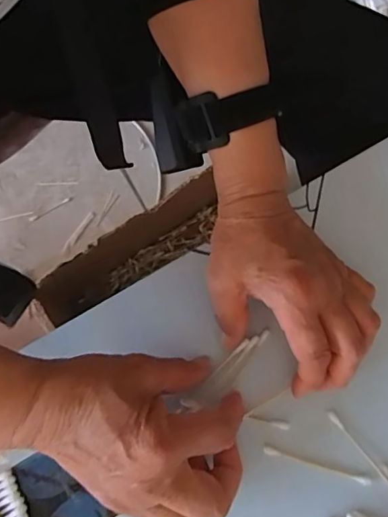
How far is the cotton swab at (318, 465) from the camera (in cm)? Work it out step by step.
Opposite edges: (263, 448), (373, 482)
Real size ≈ 7.5 cm
Size in pixels = √((373 - 263)² + (482 - 448)²) = 115 px
Focal length ≈ 480 px
Depth = focal length × real size / size in pixels = 480 × 7.5 / 115 = 31.3 cm
